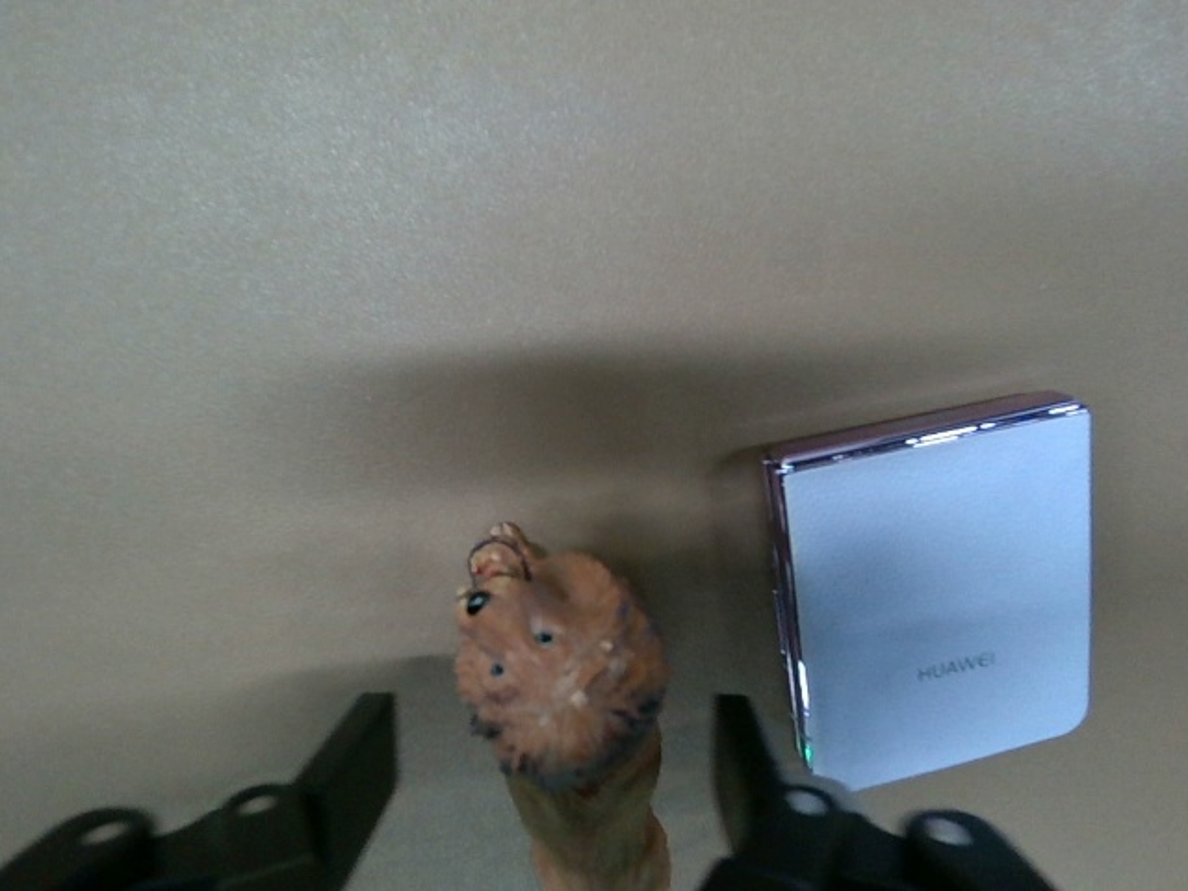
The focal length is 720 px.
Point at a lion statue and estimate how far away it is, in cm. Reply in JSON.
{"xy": [557, 695], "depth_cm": 10.6}
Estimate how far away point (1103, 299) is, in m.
0.167
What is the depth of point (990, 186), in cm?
15.8
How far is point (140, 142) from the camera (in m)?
0.139
